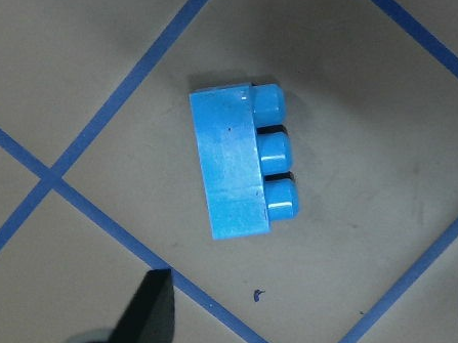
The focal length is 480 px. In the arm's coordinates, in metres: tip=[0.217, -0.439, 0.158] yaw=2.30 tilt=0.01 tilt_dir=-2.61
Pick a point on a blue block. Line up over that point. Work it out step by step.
Blue block: pixel (239, 156)
Spot straight below the gripper: (304, 166)
Error right in the picture ≈ -0.040 m
Error up in the picture ≈ 0.015 m
Picture right, in the arm's axes = (cos(yaw), sin(yaw)) = (cos(2.30), sin(2.30)) = (-0.666, 0.746)
Picture up, in the arm's axes = (-sin(yaw), cos(yaw)) = (-0.746, -0.666)
Move = error right × picture right + error up × picture up = -0.040 × (-0.666, 0.746) + 0.015 × (-0.746, -0.666) = (0.015, -0.040) m
Goal = tip + move = (0.217, -0.439) + (0.015, -0.040) = (0.232, -0.479) m
Length of the move = √(0.015² + (-0.040)²) = 0.043 m
Lined up before the move (within 0.02 m)? 0.043 ≥ 0.02, so no
